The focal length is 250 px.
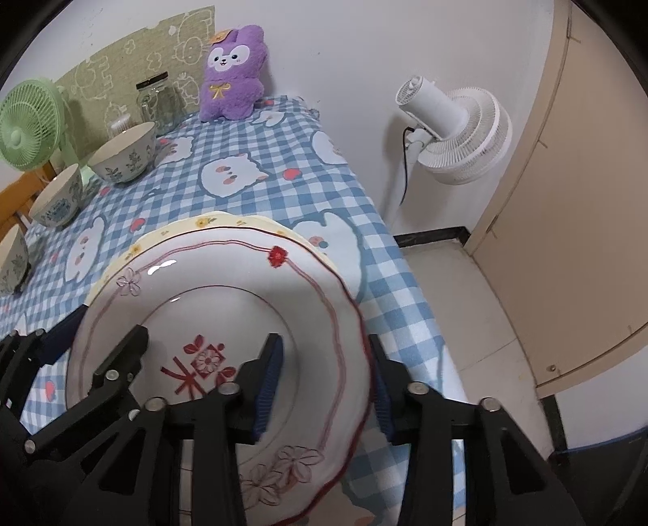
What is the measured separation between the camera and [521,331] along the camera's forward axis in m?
0.876

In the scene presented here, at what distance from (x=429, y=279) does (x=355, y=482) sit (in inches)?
42.51

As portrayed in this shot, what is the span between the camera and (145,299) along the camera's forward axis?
0.449ft

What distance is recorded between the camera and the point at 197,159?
1.000 feet

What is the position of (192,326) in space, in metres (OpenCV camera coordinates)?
(-0.080, 0.030, 0.137)

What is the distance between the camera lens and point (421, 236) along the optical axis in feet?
3.758

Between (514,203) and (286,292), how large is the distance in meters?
1.120

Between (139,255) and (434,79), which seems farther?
(434,79)

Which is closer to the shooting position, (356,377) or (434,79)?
(356,377)

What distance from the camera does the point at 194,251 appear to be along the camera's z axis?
0.149 m

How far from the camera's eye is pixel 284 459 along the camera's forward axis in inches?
3.61

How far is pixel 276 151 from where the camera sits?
0.307m

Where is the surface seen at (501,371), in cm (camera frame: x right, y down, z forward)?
(77.5, 40.3, 81.9)

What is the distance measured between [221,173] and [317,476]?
31.8cm

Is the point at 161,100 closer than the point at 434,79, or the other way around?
the point at 161,100

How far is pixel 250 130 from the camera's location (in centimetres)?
34.9

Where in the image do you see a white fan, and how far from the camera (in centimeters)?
(453, 133), 44.1 centimeters

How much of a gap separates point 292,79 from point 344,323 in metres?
0.599
